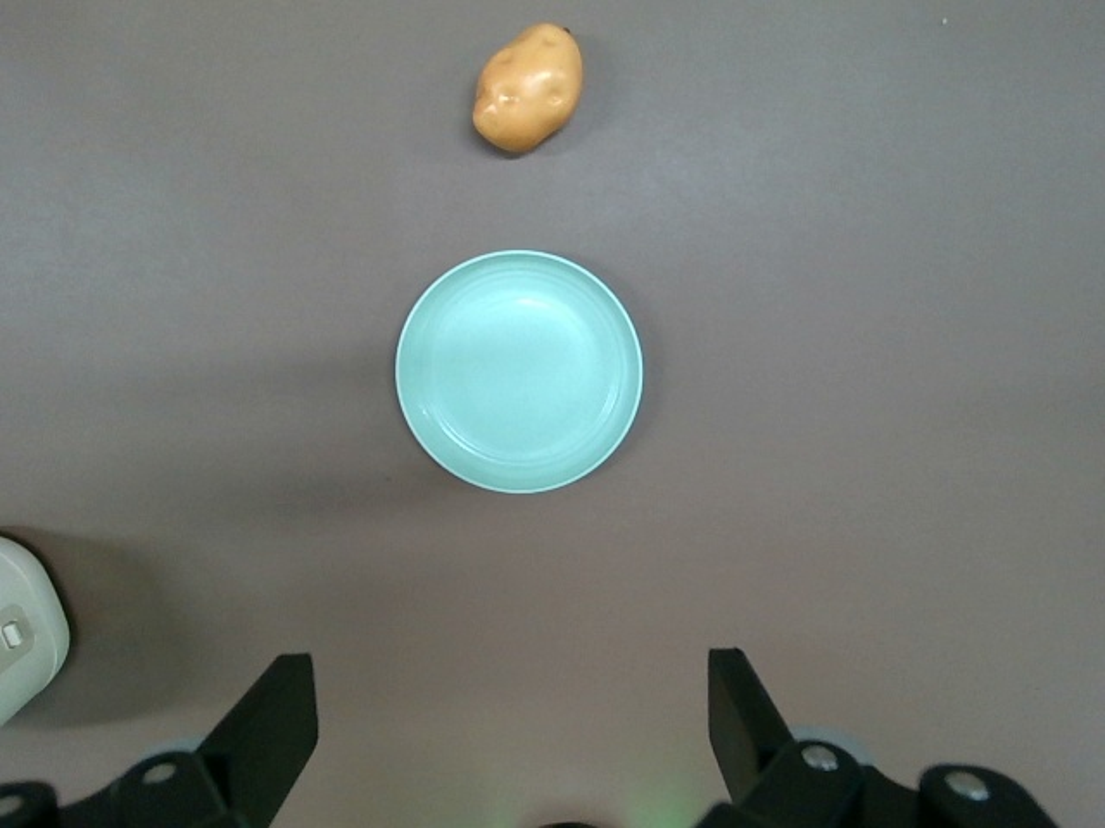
the plate real width - 7.8 inches
